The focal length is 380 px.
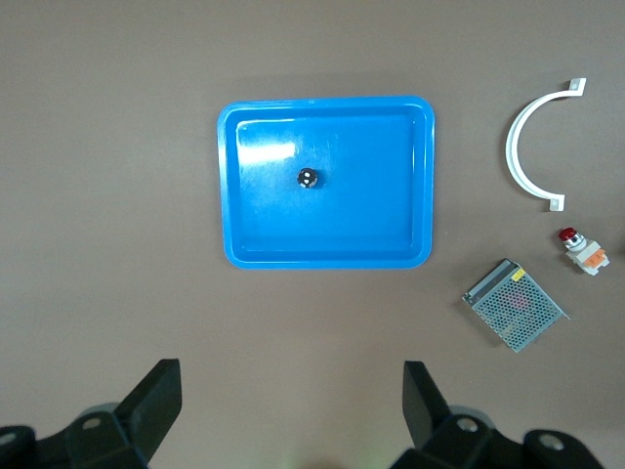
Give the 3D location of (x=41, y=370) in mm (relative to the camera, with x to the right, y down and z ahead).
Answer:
(-523, 252, 716)

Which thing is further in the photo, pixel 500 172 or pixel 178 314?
pixel 178 314

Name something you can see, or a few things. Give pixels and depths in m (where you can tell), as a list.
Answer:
- metal mesh-covered box (515, 305)
- blue tray (235, 195): 0.625 m
- capacitor (308, 177): 0.576 m
- white curved plastic bracket (512, 147): 0.579 m

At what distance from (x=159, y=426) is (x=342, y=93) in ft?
1.838

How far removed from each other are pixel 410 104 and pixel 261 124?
23.5 centimetres

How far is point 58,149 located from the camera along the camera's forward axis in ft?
2.096

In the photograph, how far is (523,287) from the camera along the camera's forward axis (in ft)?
1.955

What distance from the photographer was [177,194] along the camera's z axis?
0.642m

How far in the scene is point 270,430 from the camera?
711 millimetres

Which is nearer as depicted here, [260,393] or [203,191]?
[203,191]

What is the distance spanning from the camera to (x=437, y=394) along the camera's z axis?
12.3cm

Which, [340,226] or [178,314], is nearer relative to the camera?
[340,226]

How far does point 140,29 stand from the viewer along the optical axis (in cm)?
59.8

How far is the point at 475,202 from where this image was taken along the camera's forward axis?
61.7cm

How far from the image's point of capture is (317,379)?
0.687 m

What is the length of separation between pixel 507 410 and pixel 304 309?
16.19 inches

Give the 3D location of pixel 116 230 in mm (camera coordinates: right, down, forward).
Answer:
(-348, -15, 658)

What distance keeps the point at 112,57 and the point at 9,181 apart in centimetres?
28.6
